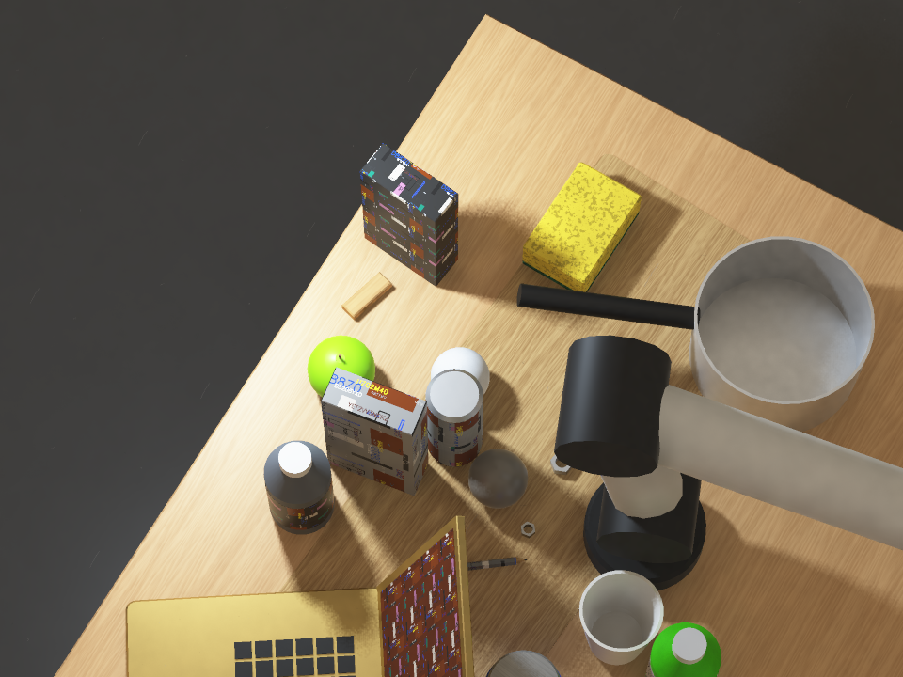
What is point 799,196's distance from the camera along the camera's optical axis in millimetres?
2933

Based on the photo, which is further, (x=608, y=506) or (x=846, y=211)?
(x=846, y=211)

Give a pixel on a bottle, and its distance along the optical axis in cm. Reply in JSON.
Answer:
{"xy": [299, 487], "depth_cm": 270.8}

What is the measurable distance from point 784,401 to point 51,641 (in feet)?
3.46

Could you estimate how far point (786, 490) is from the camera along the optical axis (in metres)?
2.51

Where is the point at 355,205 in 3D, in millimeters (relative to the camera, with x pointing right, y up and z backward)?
(-120, 166, -3682)

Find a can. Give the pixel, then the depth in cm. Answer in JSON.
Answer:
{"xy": [454, 417], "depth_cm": 270.6}

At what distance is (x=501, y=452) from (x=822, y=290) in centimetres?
36.4

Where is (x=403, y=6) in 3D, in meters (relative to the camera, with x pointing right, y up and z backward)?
(-0.061, 0.425, -3.782)

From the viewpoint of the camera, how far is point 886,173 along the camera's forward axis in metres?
3.70

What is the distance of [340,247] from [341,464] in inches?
9.05

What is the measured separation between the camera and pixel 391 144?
3712mm

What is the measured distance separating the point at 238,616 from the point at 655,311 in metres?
0.48

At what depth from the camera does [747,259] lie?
284.0cm

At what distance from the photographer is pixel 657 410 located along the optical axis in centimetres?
246.5

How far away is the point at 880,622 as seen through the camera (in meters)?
2.77

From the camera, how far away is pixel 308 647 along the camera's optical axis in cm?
275.2
